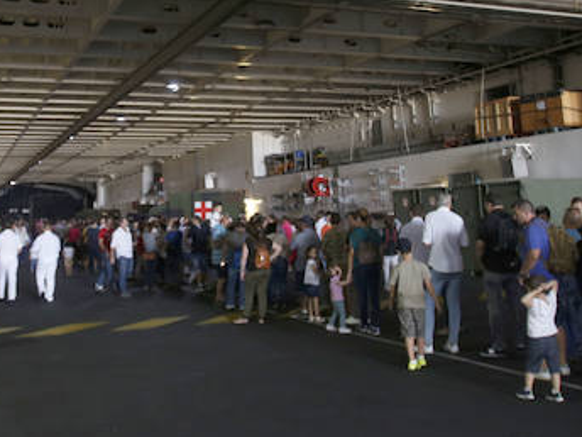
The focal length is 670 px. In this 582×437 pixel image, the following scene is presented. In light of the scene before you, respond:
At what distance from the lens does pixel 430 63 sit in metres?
17.8

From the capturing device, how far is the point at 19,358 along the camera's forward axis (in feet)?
26.8

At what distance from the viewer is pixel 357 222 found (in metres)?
10.0

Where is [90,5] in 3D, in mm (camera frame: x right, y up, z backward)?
(-3764, 3966, -11647)

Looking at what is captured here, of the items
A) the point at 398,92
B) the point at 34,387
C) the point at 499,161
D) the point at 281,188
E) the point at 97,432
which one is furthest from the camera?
the point at 281,188

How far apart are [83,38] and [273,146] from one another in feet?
47.2

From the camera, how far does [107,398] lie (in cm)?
639

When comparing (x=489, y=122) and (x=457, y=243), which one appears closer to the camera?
(x=457, y=243)

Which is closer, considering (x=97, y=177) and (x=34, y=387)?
(x=34, y=387)

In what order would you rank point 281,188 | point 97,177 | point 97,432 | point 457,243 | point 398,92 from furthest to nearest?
point 97,177 → point 281,188 → point 398,92 → point 457,243 → point 97,432

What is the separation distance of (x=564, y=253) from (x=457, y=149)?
10719 millimetres

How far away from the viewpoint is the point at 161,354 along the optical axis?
838cm

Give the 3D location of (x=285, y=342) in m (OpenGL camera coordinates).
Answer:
(-0.15, -1.58, -9.28)

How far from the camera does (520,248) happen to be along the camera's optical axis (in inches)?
308

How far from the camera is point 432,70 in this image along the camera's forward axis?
59.7ft

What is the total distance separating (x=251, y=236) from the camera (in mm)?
11119

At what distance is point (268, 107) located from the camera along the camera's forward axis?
21.7 meters

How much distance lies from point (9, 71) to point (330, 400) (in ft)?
40.9

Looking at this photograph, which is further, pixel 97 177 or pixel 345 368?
pixel 97 177

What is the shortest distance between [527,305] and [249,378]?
2.78 m

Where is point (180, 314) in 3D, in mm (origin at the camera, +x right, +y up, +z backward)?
(-2029, -1633, -12027)

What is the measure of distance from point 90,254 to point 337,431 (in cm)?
1601

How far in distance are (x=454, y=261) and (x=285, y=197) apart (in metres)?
15.1
